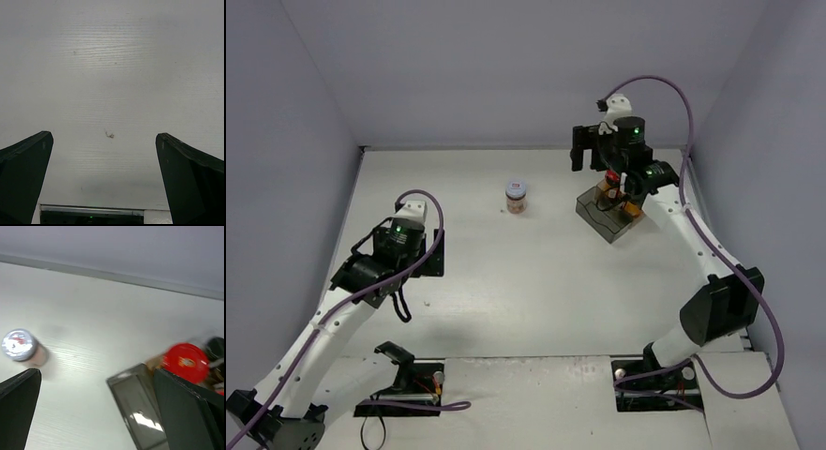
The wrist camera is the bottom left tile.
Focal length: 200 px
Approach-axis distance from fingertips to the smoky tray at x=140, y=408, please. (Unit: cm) 8.5 centimetres
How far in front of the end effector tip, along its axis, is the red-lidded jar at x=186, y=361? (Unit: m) 0.092 metres
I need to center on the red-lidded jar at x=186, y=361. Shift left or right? right
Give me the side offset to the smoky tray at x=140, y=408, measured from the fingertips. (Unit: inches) right: 3.6 inches
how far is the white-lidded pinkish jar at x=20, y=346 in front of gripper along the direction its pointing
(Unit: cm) 15.5 centimetres
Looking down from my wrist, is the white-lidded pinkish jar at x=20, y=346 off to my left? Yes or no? yes
